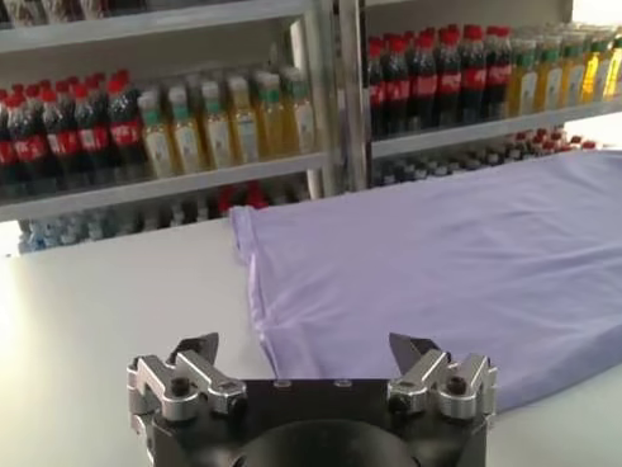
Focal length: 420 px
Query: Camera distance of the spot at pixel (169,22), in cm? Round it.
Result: Close to 89cm.
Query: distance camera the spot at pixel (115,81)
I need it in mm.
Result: I'd say 931mm.
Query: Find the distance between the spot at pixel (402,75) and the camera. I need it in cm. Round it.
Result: Looks like 107cm.
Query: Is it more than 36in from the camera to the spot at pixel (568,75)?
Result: Yes.
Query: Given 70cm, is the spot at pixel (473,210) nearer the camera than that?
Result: Yes.
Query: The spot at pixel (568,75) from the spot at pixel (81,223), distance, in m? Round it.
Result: Roughly 1.39m.
